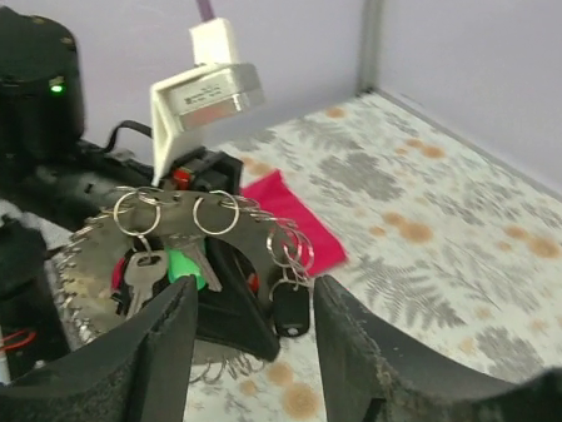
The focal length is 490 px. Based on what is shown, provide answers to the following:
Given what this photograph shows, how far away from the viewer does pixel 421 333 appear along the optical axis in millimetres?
578

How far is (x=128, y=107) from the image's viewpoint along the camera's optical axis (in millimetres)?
841

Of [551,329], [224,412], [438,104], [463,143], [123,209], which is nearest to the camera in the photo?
[123,209]

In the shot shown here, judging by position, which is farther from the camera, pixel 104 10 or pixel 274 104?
pixel 274 104

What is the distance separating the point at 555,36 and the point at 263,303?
0.66 meters

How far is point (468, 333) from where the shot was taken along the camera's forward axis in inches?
22.76

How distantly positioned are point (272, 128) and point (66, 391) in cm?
89.8

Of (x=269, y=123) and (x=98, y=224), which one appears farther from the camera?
(x=269, y=123)

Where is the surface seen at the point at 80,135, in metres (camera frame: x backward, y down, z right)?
(-0.271, -0.042, -0.113)

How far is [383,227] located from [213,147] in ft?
1.23

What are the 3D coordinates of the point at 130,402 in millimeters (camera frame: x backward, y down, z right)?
(-75, 30, -24)

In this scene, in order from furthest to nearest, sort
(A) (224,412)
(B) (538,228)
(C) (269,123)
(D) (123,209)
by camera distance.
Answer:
(C) (269,123)
(B) (538,228)
(A) (224,412)
(D) (123,209)

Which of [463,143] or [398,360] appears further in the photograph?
[463,143]

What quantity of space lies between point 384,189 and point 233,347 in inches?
21.52

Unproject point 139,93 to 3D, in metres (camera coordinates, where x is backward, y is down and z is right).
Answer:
(-0.839, -0.203, -0.244)

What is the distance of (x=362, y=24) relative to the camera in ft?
3.33

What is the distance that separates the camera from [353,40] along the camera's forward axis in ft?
3.37

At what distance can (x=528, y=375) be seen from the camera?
1.758ft

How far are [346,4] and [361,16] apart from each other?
0.05m

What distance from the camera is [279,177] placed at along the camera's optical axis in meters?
0.77

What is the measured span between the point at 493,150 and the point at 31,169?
2.578ft

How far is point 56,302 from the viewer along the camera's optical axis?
23.56 inches

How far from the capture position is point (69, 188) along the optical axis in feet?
0.90
